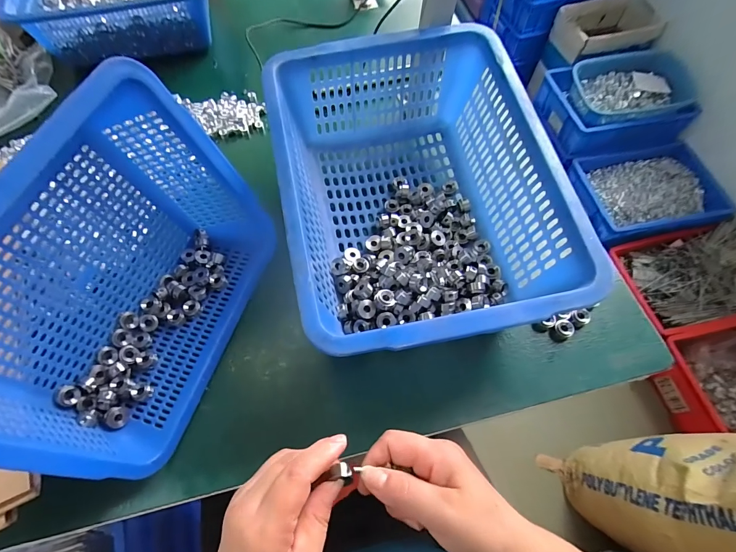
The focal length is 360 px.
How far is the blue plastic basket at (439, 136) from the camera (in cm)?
40.2
